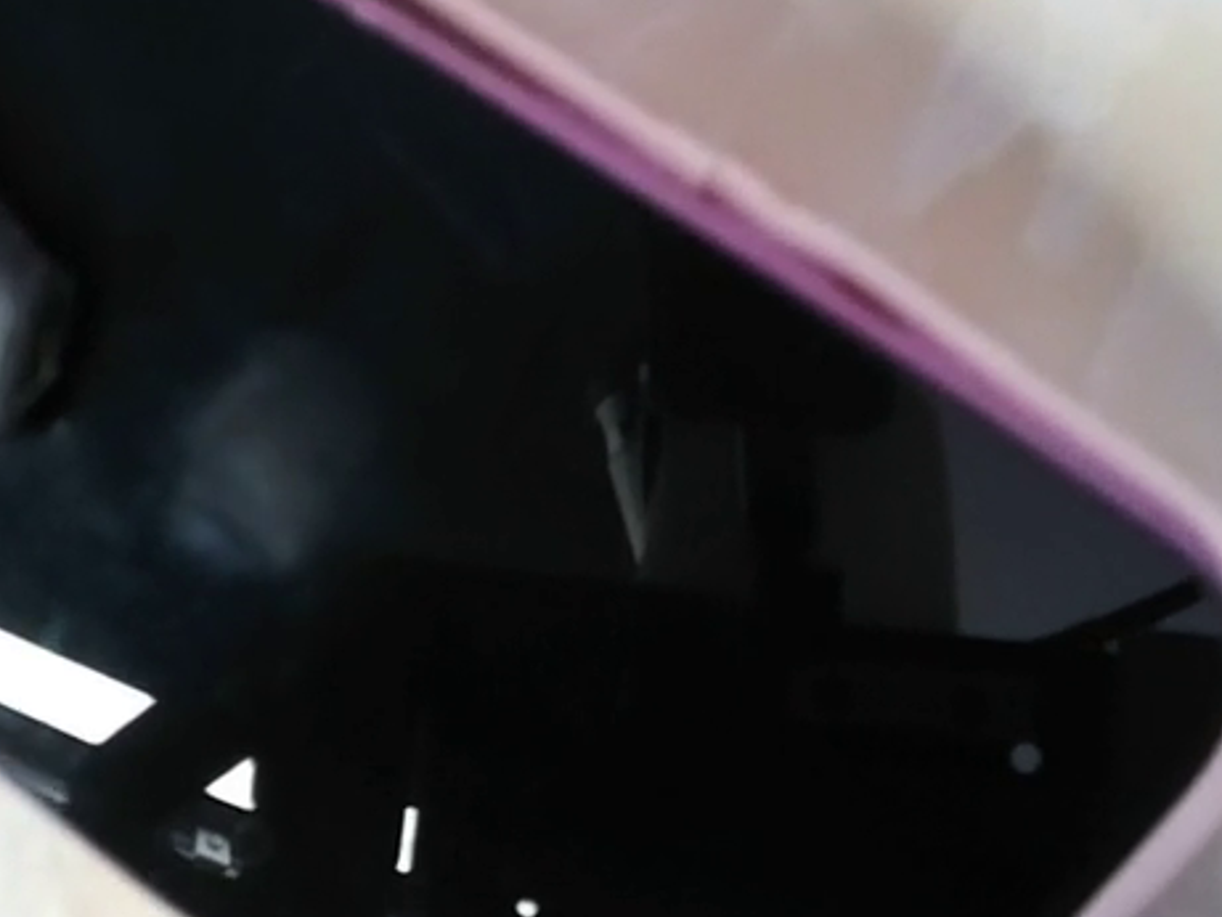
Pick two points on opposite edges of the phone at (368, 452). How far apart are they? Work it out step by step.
Actual size ≈ 8.5 cm
Edge pixels: (114, 855), (599, 89)
Size in the image = √((599 − 114)² + (855 − 89)²) = 907 px
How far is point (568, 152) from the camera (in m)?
0.09
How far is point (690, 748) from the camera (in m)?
0.09
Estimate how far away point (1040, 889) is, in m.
0.09
